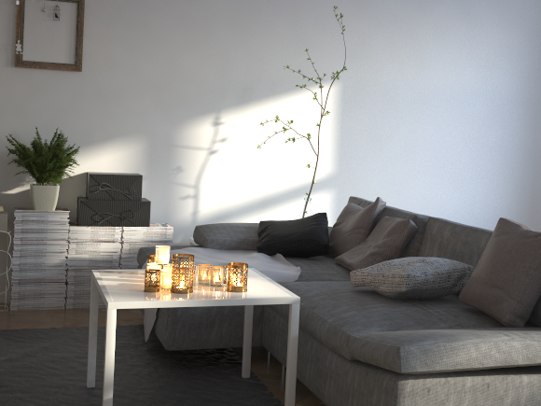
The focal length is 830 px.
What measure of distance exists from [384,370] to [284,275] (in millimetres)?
1390

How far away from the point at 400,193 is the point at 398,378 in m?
3.45

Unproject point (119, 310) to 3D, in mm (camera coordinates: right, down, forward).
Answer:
(-908, 647, 5158)

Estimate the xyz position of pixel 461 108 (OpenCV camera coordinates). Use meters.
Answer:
(1.42, -0.70, 6.06)

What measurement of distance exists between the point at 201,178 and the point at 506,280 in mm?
2823

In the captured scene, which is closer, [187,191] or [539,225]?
[187,191]

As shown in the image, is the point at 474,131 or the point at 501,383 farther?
the point at 474,131

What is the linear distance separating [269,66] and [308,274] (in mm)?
1920

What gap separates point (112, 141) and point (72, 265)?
32.5 inches

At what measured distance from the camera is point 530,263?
3.08 m

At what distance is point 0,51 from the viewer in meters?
5.13

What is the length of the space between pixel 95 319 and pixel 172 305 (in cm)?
70

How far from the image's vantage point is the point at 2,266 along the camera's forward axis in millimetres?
5261

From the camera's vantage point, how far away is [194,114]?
5.50m

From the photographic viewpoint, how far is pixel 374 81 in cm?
584

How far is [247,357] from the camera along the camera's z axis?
3.84 metres

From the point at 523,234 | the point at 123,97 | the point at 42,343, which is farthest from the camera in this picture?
the point at 123,97

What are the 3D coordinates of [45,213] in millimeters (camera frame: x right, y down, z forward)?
(-1330, 56, 5046)

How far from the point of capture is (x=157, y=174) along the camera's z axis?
5471 millimetres

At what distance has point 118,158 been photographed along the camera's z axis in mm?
5390

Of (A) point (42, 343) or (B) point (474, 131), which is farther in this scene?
(B) point (474, 131)

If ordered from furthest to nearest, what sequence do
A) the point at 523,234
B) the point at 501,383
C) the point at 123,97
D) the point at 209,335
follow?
the point at 123,97
the point at 209,335
the point at 523,234
the point at 501,383

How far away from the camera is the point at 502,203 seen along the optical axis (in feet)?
20.5
